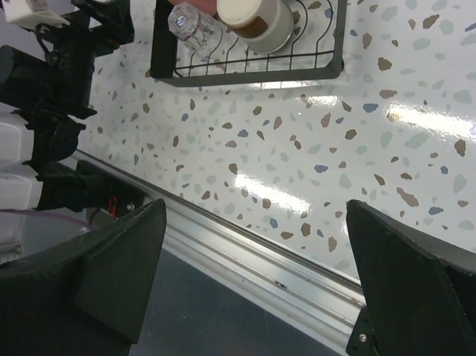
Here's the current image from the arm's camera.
**Question:** Left/right offset of the short tan-and-metallic cup near (249, 7) with respect to the end effector? Tell me briefly.
**Answer:** About 1.0 cm left, I think.

**Question:** Looking at the gripper, is the rack near (311, 56) off to its left or its right? Tell me briefly.
**Answer:** Right, as far as I can tell.

**Question:** gripper pushed 40 cm where it points... still short of the short tan-and-metallic cup near (249, 7)? (yes/no)
**Answer:** no

**Question:** Along the approach vector, what's the offset from the TCP to the rack near (311, 56)? Tell me briefly.
**Answer:** Estimated 32.3 cm.

